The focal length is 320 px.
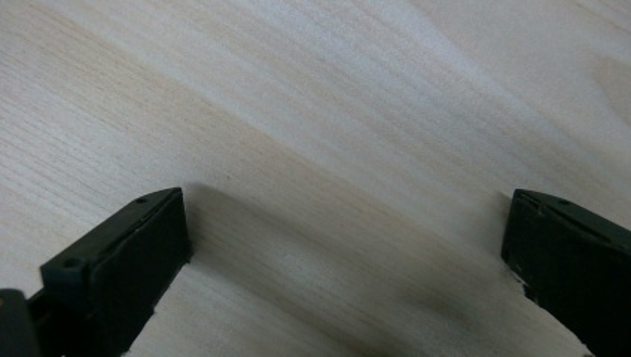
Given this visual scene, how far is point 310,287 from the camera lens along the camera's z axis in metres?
0.098

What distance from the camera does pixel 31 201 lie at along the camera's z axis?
0.321 feet

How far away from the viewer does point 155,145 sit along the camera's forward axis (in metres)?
0.096

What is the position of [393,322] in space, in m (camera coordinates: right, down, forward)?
(0.024, 0.044, 0.098)

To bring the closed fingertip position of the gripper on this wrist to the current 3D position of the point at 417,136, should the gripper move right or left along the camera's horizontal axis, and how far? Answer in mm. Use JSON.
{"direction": "right", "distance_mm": 21}

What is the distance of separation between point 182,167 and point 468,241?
0.088 metres

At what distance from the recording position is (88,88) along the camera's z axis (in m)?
0.095

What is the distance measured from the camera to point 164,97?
0.095 meters

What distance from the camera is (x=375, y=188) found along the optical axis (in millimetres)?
96

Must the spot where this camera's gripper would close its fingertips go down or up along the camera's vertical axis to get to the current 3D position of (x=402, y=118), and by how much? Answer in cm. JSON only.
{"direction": "up", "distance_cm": 2.4}

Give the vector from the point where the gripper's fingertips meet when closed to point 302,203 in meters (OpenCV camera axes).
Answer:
(-0.012, 0.001, -0.016)

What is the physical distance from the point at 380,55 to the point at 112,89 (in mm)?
79

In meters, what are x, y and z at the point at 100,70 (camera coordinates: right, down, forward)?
(-0.063, -0.032, 0.095)

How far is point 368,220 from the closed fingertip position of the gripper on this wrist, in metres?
0.018

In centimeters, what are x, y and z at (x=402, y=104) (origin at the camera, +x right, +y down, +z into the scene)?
(2.5, -2.1, 9.4)

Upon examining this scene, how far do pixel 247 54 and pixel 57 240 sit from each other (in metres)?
0.081

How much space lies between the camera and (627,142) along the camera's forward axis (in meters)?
0.094

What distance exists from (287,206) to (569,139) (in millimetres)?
85

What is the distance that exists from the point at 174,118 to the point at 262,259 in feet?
0.162

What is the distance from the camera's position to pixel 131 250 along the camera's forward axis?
62 millimetres

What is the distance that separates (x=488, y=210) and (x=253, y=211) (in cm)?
7.0

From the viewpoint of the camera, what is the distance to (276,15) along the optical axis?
0.305 feet
